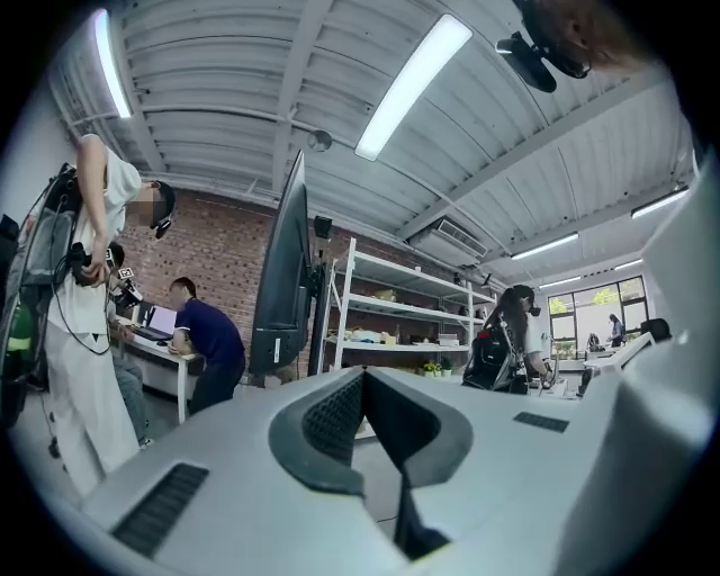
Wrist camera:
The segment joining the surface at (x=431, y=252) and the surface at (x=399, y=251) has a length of 0.56 meters.
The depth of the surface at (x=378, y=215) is 2.50 meters.
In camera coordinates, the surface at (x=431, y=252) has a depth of 2.73 meters.
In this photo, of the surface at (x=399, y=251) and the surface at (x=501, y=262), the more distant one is the surface at (x=501, y=262).
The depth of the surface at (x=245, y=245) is 1.74 meters.
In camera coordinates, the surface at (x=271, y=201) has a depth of 1.82 meters.
